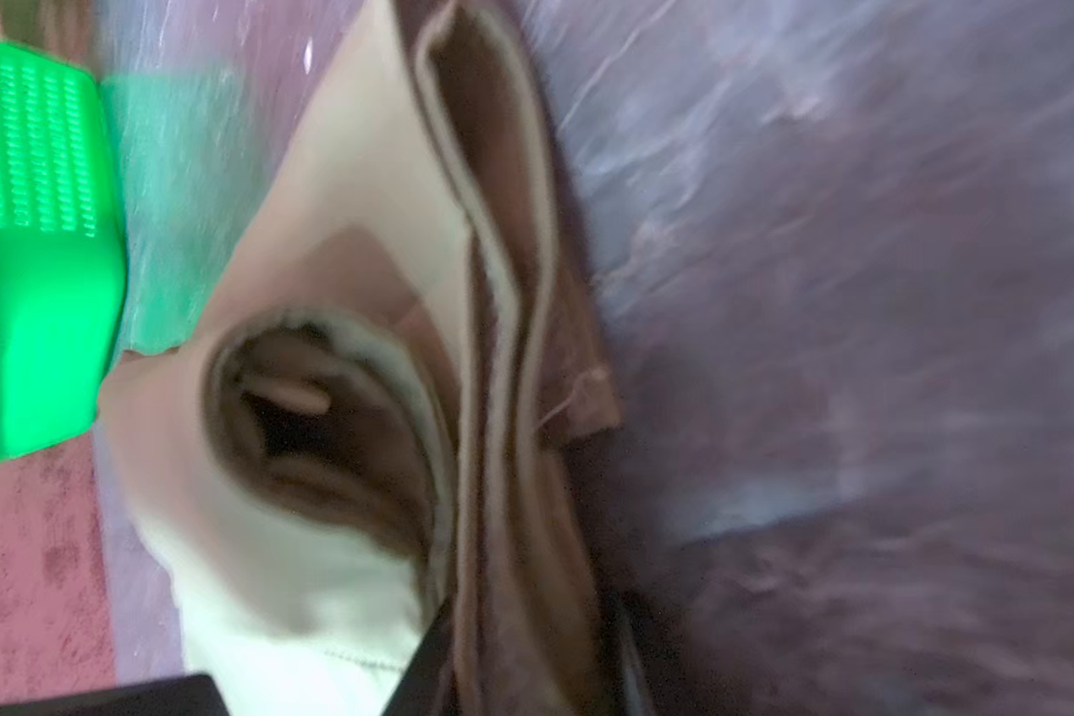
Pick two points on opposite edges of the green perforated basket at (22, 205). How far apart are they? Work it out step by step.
Actual size ≈ 33.2 cm
Edge pixels: (7, 43), (43, 446)
Apparent size = √((43 - 7)² + (446 - 43)²) = 405 px
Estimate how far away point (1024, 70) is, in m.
0.057
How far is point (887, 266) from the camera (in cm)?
6.6
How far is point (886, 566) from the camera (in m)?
0.068
